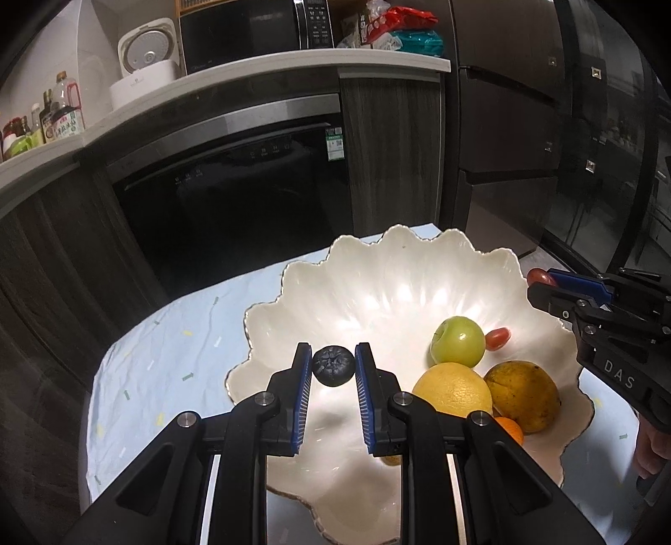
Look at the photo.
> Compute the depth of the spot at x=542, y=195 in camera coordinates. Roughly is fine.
80 centimetres
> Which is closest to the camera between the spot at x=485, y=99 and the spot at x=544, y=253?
the spot at x=485, y=99
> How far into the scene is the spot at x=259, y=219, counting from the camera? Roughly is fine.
63 centimetres
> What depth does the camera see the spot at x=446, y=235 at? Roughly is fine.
25 centimetres
